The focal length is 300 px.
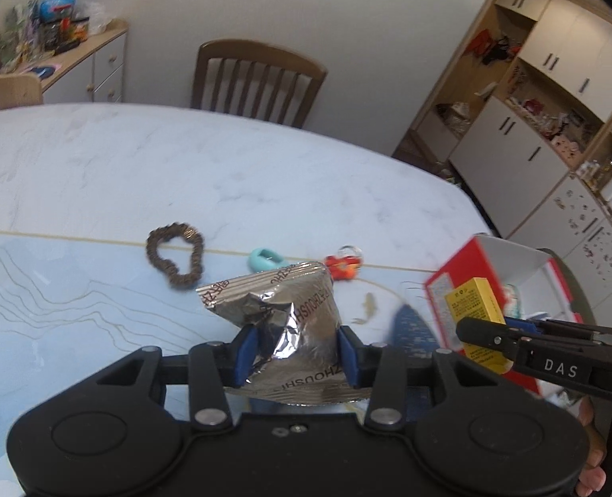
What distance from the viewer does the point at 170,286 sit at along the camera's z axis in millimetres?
263

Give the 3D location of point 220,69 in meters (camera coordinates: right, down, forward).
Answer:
(-0.292, -0.623, 0.865)

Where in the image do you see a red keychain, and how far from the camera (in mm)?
(344, 265), 339 mm

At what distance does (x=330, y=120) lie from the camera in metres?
1.238

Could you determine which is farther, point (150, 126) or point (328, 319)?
point (150, 126)

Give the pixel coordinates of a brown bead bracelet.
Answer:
(176, 255)

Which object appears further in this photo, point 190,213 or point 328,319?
point 190,213

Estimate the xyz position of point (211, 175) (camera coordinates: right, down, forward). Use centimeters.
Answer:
(-12.6, -9.9, 37.9)

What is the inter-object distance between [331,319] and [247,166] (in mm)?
329

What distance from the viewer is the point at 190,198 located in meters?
0.341

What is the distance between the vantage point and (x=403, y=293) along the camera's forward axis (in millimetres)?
368

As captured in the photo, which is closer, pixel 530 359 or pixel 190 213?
pixel 530 359

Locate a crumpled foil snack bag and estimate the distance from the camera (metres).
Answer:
(282,309), 0.137 metres

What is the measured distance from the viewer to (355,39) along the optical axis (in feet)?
3.057

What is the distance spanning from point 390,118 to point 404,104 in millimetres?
103

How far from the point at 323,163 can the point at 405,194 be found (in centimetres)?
16.6

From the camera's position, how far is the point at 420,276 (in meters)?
0.400

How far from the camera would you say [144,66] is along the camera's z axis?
2.785 feet

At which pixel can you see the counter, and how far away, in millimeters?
(186,169), 369 millimeters

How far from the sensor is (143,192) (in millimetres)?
320

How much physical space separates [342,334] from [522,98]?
2.917 metres
